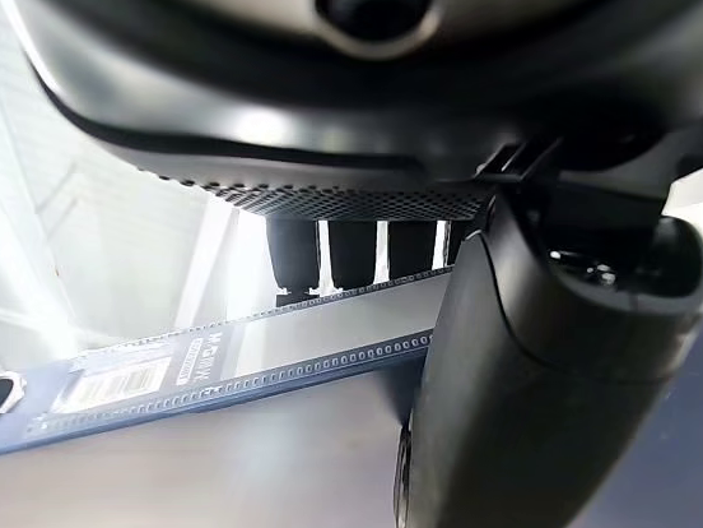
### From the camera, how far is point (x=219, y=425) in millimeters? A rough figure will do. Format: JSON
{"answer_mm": 103}

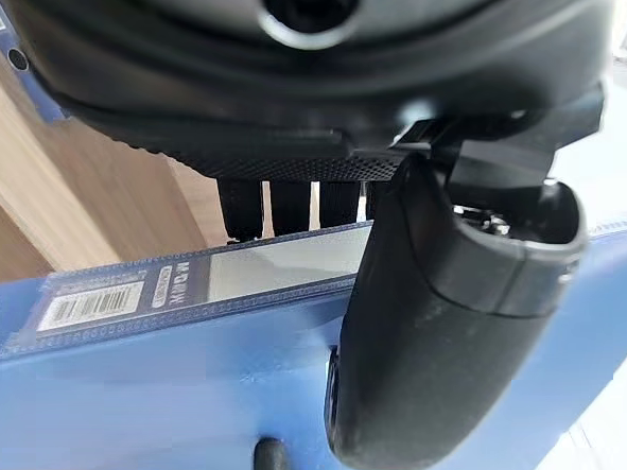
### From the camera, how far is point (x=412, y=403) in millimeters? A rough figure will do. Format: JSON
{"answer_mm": 69}

